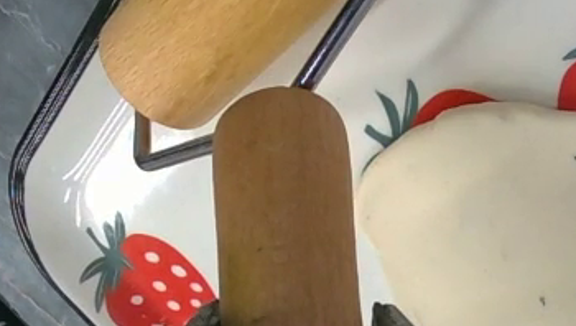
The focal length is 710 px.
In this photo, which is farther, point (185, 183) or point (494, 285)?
point (185, 183)

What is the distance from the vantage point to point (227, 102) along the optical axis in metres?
0.200

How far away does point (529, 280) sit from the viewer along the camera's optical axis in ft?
0.673

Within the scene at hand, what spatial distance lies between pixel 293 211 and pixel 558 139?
88 mm

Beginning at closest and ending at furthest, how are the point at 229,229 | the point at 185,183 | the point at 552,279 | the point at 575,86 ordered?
the point at 229,229 → the point at 575,86 → the point at 552,279 → the point at 185,183

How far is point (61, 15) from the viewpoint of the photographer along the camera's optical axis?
0.254 m

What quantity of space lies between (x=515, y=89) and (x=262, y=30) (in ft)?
0.224

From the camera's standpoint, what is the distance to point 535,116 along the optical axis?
186 mm

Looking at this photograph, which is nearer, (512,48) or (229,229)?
(229,229)

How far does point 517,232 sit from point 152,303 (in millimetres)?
153

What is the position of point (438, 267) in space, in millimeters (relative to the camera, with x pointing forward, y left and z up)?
(216, -47, -33)

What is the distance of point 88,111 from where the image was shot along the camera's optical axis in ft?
0.861

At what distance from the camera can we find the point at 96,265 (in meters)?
0.295

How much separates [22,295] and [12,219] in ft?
0.134

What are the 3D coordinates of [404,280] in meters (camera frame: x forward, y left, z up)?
(0.224, -0.037, -0.038)

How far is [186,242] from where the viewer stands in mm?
264

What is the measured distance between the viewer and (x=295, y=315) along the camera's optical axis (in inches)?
4.81

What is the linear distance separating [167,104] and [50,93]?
3.64 inches

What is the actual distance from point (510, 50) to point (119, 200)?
0.511ft

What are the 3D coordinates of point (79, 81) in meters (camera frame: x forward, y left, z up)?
(0.260, 0.074, 0.028)

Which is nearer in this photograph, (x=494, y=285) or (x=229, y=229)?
(x=229, y=229)

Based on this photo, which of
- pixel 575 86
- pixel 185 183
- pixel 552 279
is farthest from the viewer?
pixel 185 183

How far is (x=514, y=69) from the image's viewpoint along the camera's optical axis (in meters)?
0.187
